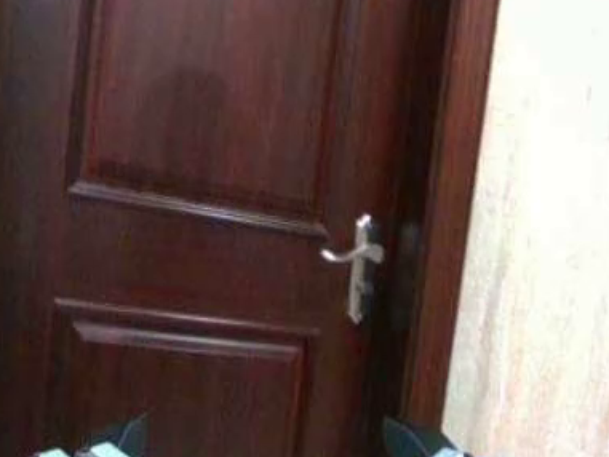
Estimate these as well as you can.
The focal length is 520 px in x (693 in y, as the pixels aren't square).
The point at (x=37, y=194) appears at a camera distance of 29.1 inches.
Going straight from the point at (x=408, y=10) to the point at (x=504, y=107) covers 8.1 inches.
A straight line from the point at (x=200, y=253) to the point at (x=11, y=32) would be 14.6 inches long.
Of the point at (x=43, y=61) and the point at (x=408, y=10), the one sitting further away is the point at (x=408, y=10).
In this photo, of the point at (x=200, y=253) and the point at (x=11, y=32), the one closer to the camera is the point at (x=11, y=32).
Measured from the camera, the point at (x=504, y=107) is 36.7 inches away.
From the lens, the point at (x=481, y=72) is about 34.8 inches away.
